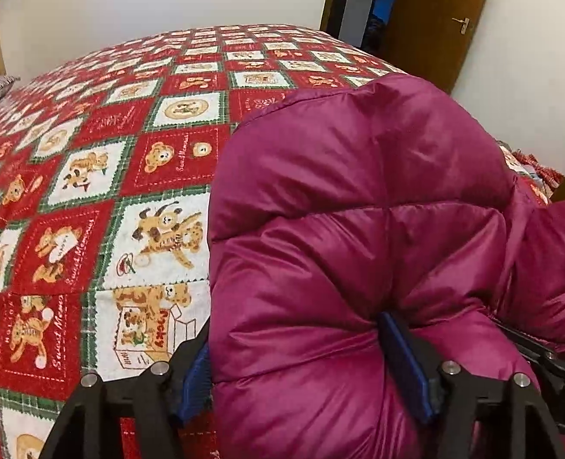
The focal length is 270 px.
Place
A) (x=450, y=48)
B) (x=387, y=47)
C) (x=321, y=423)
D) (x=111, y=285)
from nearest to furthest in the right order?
(x=321, y=423), (x=111, y=285), (x=450, y=48), (x=387, y=47)

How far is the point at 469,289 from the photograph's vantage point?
8.8cm

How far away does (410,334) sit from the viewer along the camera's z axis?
3.35 inches

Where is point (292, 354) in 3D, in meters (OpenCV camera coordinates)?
(0.003, 0.042, 0.082)

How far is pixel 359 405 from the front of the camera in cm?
6.9

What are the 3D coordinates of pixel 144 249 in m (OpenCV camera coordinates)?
(-0.087, 0.011, 0.151)

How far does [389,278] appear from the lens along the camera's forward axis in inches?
3.95

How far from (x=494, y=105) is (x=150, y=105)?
82.43 inches

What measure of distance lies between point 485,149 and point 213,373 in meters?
0.15

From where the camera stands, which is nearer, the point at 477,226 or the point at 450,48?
the point at 477,226

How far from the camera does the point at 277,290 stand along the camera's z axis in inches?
3.57

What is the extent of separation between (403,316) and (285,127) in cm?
9.5

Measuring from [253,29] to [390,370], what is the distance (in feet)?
3.52

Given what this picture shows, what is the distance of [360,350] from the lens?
3.60 inches

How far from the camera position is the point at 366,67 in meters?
0.48

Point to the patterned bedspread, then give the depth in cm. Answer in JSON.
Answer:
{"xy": [85, 172], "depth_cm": 19.5}

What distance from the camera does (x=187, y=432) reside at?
89mm

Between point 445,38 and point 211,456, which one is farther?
point 445,38
